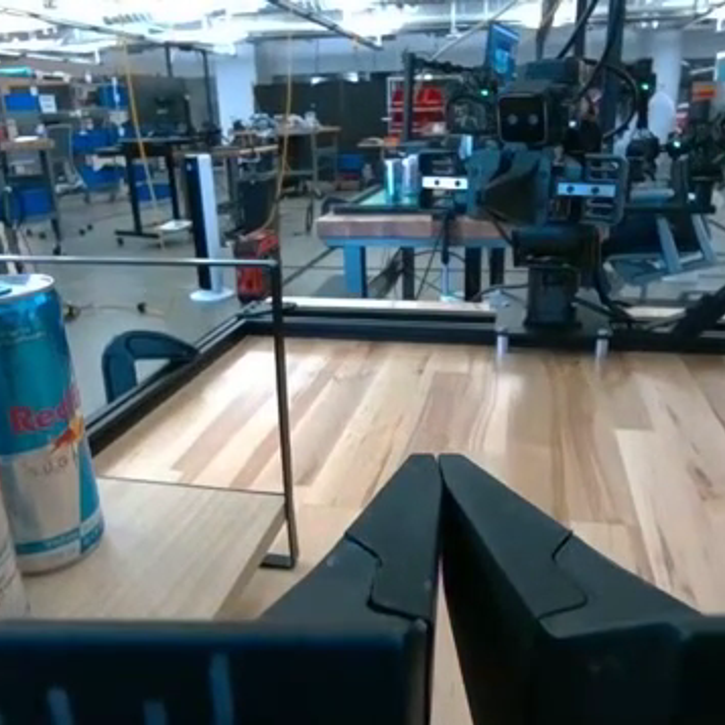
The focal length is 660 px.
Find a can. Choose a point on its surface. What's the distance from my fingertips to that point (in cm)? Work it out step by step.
Where the fingertips would meet: pixel (441, 486), depth: about 11.0 cm
Can: pixel (7, 305), depth: about 27.8 cm
Forward = object depth - fingertip depth = 27.8 - 11.0 = 16.8 cm
Right of the fingertips: about -16.8 cm
Down from the fingertips: about -4.7 cm
Total distance = sqrt(forward^2 + right^2 + down^2) = sqrt(16.8^2 + (-16.8)^2 + (-4.7)^2) = 24.2 cm
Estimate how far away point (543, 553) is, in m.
0.070
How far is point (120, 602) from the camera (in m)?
0.296
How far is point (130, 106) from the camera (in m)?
4.589
